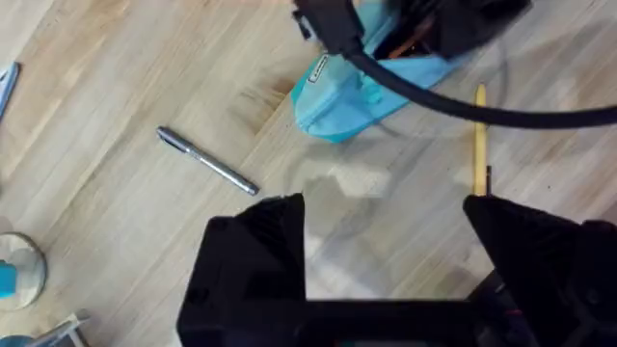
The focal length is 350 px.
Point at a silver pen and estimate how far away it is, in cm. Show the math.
Location: (168, 135)
Edge pixels: (157, 129), (257, 191)
Size in the image = √((257 - 157)² + (191 - 129)²) = 118 px
Real size ≈ 14.3 cm
Distance = focal length · real size / size in the image = 350 · 14.3 / 118 = 42.4 cm
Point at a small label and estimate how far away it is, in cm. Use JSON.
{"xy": [315, 73], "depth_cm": 34.2}
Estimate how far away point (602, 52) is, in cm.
34.2
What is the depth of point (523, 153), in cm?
35.6
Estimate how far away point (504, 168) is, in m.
0.359
